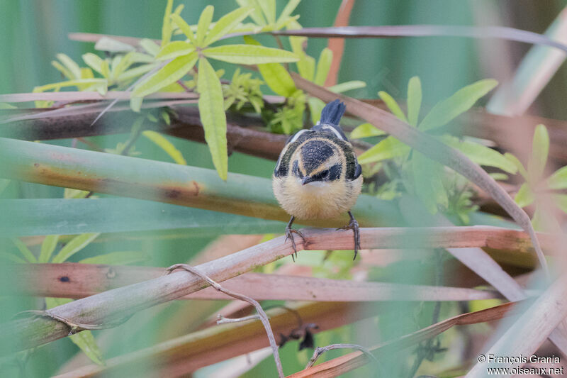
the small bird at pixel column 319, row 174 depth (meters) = 0.396
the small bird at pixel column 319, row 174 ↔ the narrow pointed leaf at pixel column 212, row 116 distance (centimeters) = 6.9
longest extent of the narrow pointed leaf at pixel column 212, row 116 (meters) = 0.063
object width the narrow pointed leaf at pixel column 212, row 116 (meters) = 0.013
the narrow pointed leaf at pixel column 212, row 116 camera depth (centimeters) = 36.9
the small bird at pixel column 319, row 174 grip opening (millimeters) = 49
